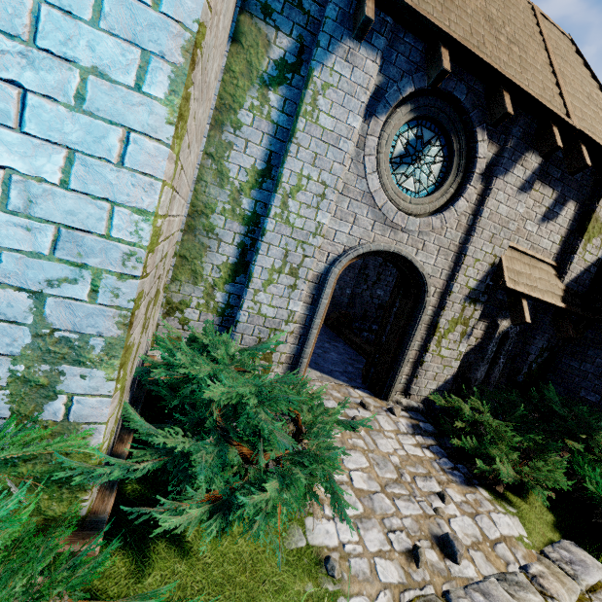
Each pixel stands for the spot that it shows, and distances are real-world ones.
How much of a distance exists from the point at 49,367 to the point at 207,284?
10.3ft

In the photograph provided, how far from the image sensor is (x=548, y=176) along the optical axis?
6.36 metres

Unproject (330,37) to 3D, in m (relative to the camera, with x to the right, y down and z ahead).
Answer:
(0.40, -3.66, 4.30)

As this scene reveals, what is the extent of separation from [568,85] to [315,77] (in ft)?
18.4

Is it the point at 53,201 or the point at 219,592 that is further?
the point at 219,592

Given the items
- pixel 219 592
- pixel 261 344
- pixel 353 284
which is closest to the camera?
pixel 219 592

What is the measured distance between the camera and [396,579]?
300cm

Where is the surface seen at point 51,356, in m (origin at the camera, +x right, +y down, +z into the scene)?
(-1.40, 0.31, 1.75)

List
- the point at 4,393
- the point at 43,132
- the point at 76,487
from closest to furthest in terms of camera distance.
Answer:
the point at 43,132 < the point at 4,393 < the point at 76,487

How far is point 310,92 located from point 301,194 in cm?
137

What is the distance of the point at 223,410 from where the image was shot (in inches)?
109

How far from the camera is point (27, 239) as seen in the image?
1.58m

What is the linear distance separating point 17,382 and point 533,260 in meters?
8.43

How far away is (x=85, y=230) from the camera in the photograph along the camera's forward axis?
1648mm

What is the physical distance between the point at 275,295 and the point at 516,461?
4.85 metres

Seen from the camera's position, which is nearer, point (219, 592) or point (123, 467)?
point (123, 467)

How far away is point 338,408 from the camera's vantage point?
147 inches

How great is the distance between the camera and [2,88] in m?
1.42

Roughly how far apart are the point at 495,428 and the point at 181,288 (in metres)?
5.78

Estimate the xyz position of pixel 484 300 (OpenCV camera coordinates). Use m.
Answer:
(3.77, -0.02, 6.39)

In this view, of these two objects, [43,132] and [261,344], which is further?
[261,344]

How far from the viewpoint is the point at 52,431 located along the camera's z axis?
1.85 meters

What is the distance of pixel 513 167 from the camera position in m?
5.78
